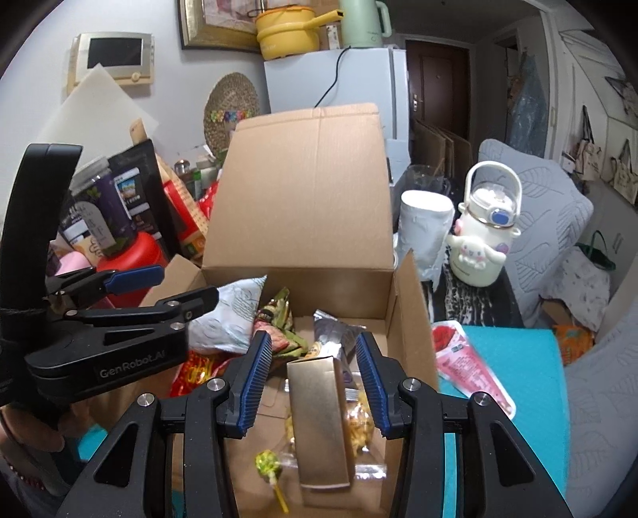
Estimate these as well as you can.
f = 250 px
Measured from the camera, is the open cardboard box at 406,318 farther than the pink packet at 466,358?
no
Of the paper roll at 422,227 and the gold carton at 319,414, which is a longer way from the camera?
the paper roll
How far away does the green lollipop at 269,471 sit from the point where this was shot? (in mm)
161 millimeters
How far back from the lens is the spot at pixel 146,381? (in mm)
182 millimeters
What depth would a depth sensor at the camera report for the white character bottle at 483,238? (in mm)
279 millimeters
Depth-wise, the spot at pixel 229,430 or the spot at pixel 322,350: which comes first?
the spot at pixel 229,430
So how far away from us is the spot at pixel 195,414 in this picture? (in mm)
62 millimeters
